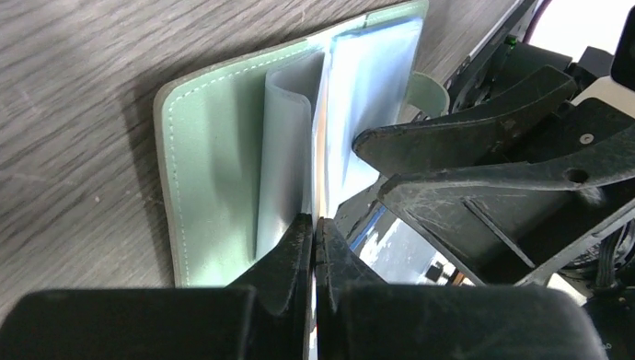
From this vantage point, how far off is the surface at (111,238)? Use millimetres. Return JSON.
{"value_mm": 108}
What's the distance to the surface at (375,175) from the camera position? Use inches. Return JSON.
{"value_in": 9.1}
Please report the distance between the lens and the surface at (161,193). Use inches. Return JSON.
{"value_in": 4.6}
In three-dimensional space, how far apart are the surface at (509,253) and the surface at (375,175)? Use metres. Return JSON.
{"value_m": 0.081}
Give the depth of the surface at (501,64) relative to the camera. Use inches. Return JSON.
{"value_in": 14.0}
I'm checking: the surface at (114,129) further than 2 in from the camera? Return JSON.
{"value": true}
